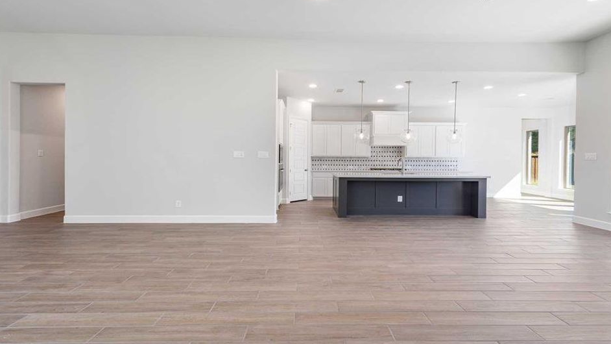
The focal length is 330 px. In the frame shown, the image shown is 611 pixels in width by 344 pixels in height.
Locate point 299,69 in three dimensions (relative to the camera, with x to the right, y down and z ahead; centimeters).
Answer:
(-10, -167, 529)

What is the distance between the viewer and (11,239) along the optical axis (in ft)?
13.6

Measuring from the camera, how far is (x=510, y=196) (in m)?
9.47

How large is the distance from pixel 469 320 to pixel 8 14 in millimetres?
6428

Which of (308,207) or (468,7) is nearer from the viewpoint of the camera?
(468,7)

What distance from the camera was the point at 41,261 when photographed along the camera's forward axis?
3272 mm

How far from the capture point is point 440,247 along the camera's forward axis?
384 centimetres

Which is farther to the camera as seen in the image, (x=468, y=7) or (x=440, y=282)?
(x=468, y=7)

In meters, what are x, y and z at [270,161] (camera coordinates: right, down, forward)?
(-0.56, -0.17, 5.33)

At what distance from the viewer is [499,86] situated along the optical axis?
21.9ft

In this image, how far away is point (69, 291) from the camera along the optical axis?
252 cm

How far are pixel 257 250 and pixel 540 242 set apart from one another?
354cm

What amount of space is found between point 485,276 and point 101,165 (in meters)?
5.46

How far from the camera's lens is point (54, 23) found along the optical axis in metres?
4.77

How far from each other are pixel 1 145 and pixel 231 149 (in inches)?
142

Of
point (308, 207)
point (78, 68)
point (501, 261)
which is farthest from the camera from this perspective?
point (308, 207)

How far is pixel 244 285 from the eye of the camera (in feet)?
8.72

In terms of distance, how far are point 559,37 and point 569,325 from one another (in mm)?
4913

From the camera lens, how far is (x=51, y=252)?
3591 mm

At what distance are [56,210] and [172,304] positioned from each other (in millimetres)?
5621

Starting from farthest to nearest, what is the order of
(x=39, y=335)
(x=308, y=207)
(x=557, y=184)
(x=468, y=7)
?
(x=557, y=184), (x=308, y=207), (x=468, y=7), (x=39, y=335)

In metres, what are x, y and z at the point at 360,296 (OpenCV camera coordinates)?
(0.40, 0.91, 2.42)

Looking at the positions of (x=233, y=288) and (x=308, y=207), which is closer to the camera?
(x=233, y=288)
